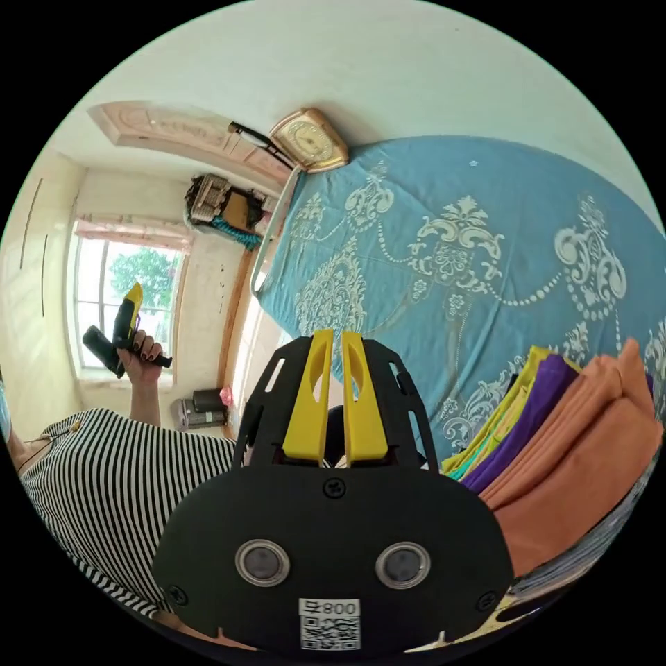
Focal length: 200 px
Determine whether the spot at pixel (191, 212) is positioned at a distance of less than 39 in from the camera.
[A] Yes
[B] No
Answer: B
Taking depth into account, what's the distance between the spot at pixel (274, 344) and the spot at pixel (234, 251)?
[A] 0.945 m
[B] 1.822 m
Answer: B
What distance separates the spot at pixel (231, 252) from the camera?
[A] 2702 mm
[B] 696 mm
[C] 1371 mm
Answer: A
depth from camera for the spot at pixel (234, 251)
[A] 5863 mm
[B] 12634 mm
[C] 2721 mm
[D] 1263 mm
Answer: C
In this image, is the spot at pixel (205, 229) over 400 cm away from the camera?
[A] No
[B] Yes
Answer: A
